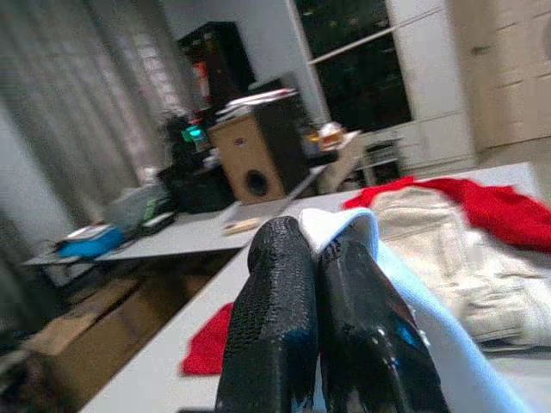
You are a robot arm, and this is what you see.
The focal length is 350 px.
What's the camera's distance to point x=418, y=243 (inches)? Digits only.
24.7
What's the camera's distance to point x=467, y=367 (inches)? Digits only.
3.7
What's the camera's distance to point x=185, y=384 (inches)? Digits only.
22.2
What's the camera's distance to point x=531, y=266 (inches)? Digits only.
20.9
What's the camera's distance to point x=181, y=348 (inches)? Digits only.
25.8
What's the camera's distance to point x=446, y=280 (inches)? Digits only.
21.0
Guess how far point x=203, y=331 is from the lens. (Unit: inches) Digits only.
25.4
